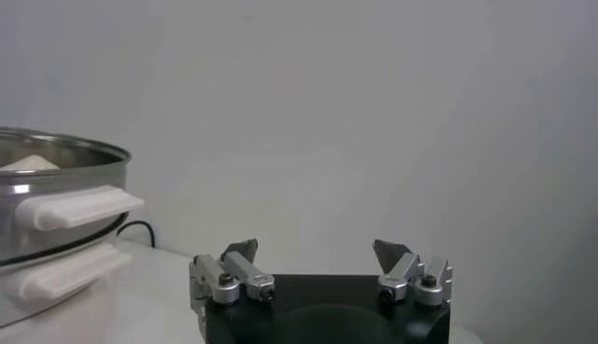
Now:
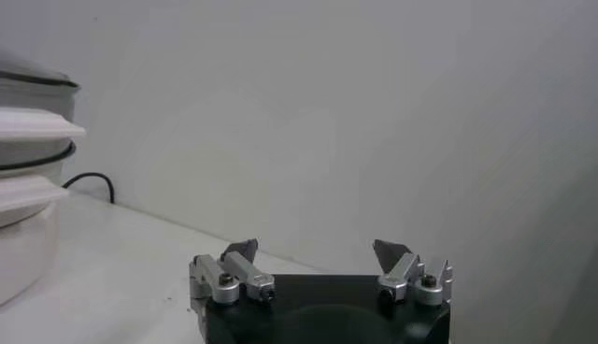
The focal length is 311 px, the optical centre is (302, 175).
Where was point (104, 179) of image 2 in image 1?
[145, 226]
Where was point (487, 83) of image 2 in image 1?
[507, 109]
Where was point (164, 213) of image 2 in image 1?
[203, 253]
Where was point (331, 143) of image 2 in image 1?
[357, 177]
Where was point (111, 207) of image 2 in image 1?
[153, 252]
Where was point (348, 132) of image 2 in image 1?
[374, 165]
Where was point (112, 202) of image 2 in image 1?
[153, 246]
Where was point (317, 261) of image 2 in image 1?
hidden
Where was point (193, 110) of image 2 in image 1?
[224, 155]
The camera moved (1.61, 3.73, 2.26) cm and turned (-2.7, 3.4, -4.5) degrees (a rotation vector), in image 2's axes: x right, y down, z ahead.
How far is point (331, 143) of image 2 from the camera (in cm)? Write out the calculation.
In image 1: (357, 177)
Lens distortion: small
With the camera's turn undone = (357, 177) rotated by (2.7, -3.4, 4.5) degrees = (338, 166)
Shift in y = 166 - 143 = 23 px
Pixels from centre = 166 - 175 = -9 px
Depth = (focal length · move down - pixels from centre · move ahead) / shift = (311 · 3.73 - (-9) · 2.26) / 23 = (1160.03 - (-20.34)) / 23 = 1180.37 / 23 = 51.3 cm
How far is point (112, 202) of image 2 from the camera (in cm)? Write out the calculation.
In image 1: (153, 246)
Lens distortion: small
With the camera's turn undone = (153, 246) rotated by (2.7, -3.4, 4.5) degrees = (126, 220)
Shift in y = 220 - 202 = 18 px
Pixels from centre = 220 - 175 = 45 px
Depth = (focal length · move down - pixels from centre · move ahead) / shift = (311 · 3.73 - 45 · 2.26) / 18 = (1160.03 - 101.7) / 18 = 1058.33 / 18 = 58.8 cm
